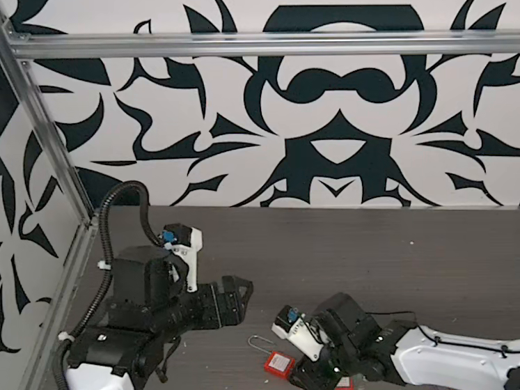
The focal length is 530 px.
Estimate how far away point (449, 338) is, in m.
0.640
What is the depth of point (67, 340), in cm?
57.8
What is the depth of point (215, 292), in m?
0.702
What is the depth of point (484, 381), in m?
0.568
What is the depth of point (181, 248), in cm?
70.7
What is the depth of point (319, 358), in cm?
83.1
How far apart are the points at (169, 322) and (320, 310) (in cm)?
21.4
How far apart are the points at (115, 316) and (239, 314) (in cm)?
17.2
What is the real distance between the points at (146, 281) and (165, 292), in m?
0.035
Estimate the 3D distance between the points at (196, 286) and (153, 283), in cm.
9.9
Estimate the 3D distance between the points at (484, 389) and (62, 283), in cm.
96.3
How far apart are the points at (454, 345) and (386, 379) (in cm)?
12.9
